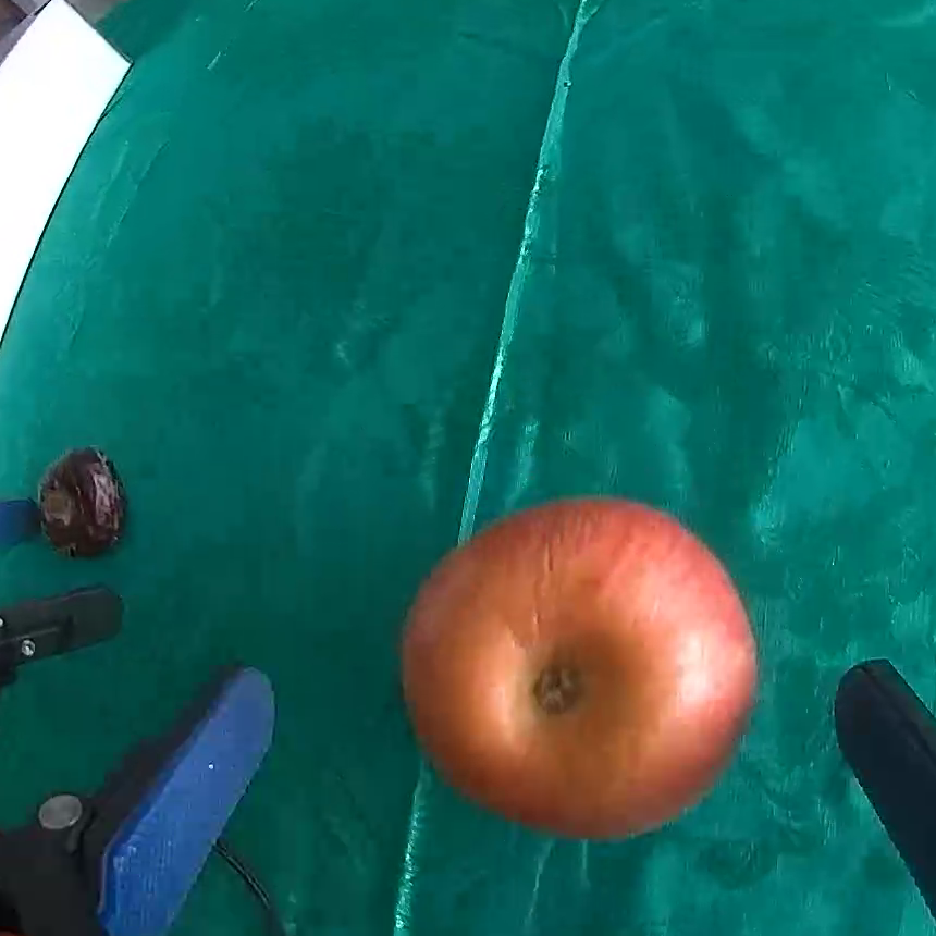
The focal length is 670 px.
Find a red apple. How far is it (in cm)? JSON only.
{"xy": [579, 660], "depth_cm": 10.4}
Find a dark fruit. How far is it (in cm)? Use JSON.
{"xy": [83, 503], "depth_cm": 20.0}
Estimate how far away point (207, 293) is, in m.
0.238
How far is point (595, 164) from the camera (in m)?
0.197
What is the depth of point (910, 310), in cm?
15.3
